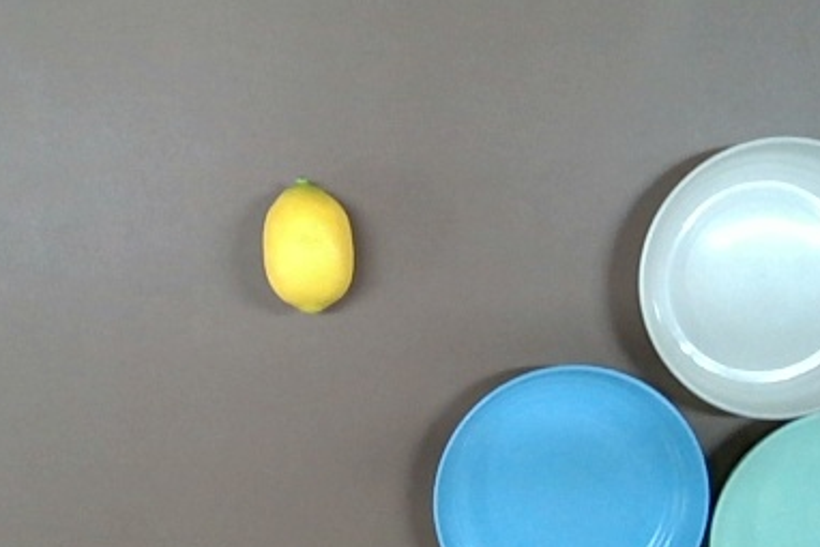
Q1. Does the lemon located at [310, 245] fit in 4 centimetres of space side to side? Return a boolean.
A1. false

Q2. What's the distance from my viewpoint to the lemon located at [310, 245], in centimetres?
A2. about 54.6 centimetres

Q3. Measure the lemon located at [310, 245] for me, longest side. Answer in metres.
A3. about 0.089 metres

